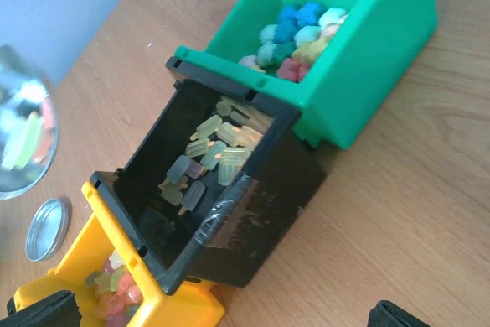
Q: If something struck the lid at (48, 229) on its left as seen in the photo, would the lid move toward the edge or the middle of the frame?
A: The middle.
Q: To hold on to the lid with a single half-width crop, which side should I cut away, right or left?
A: Right.
